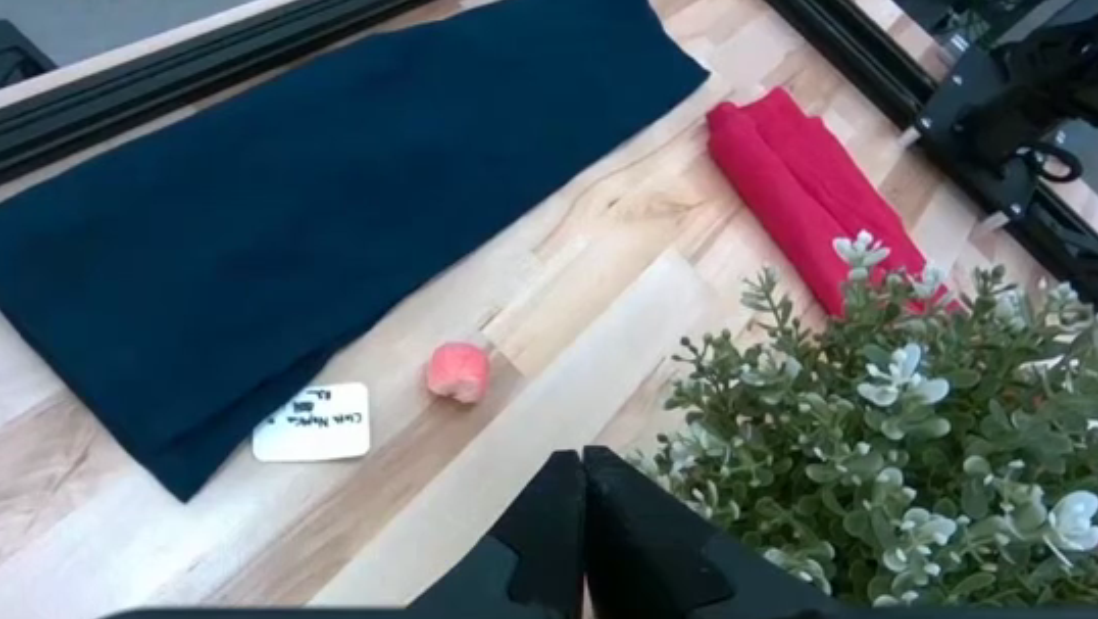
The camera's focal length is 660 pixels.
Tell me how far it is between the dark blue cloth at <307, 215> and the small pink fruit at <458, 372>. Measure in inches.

roughly 4 in

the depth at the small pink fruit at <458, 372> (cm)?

roughly 31 cm

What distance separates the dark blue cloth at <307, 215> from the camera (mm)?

roughly 332 mm

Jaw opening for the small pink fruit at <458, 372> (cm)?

roughly 3 cm

